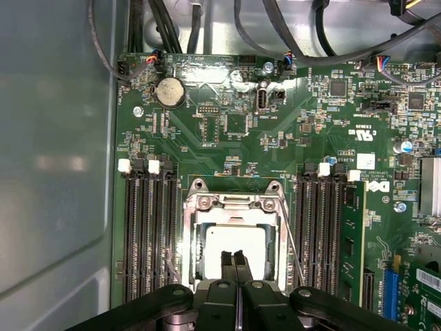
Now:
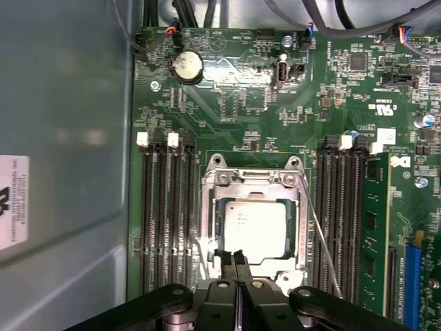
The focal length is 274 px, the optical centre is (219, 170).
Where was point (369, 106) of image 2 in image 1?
[349, 131]
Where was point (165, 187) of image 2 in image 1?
[148, 211]
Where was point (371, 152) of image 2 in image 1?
[349, 179]
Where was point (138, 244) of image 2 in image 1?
[121, 267]
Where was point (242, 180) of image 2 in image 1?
[223, 205]
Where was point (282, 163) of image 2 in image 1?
[262, 187]
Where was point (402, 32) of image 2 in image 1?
[379, 61]
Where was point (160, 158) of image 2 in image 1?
[143, 183]
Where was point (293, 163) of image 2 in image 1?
[273, 187]
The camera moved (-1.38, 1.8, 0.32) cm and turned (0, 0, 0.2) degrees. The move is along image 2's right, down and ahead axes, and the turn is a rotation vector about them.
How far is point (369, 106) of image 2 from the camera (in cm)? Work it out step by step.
In image 1: (349, 131)
Lens distortion: small
Without the rotation = (349, 131) rotated by (0, 0, -0.2) degrees = (349, 131)
Disparity in y = 131 − 106 = 25 px
Pixels from centre = 131 − 170 = -39 px
Depth = (focal length × move down − pixels from centre × move ahead) ÷ disparity = (274 × 1.8 − (-39) × 0.32) ÷ 25 = (493.2 − (-12.48)) ÷ 25 = 505.68 ÷ 25 = 20.2 cm
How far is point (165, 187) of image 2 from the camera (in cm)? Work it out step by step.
In image 1: (148, 211)
Lens distortion: small
Without the rotation = (148, 211) rotated by (0, 0, -0.2) degrees = (148, 211)
Disparity in y = 211 − 187 = 24 px
Pixels from centre = 211 − 170 = 41 px
Depth = (focal length × move down − pixels from centre × move ahead) ÷ disparity = (274 × 1.8 − 41 × 0.32) ÷ 24 = (493.2 − 13.12) ÷ 24 = 480.08 ÷ 24 = 20.0 cm
